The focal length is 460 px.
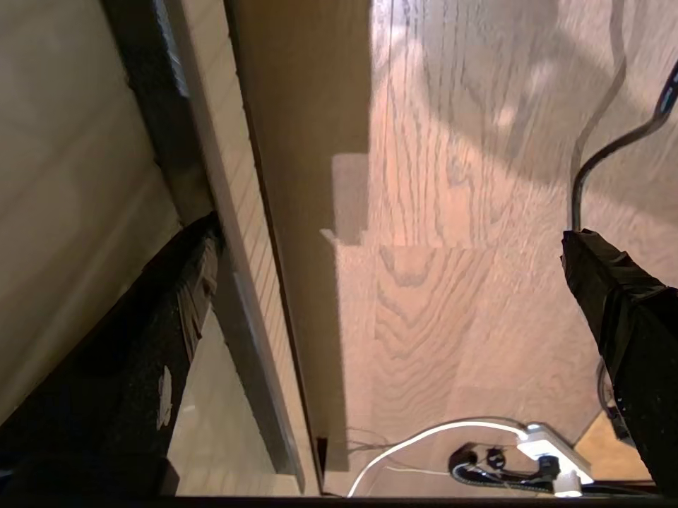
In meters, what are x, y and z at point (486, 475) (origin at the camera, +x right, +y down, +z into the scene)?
(0.301, 0.453, 0.928)

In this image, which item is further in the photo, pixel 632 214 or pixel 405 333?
pixel 405 333

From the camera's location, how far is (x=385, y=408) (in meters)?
0.80

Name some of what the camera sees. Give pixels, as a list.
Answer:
- cable [615,141]

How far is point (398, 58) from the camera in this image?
0.36 m

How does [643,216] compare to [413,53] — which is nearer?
[413,53]

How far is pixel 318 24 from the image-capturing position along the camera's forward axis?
34.5cm

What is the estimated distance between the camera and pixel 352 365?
27.67 inches

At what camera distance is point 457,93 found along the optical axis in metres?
0.38

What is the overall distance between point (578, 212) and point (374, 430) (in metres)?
0.60

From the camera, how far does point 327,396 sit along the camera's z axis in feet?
2.56

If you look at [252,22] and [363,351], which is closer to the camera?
[252,22]

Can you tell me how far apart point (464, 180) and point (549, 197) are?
90 mm

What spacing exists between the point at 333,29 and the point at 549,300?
410mm

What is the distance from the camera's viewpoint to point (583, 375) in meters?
0.68

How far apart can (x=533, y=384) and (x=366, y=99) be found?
1.780ft

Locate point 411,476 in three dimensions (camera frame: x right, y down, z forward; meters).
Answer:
(0.161, 0.495, 1.015)

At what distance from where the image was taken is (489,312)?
59.1 centimetres
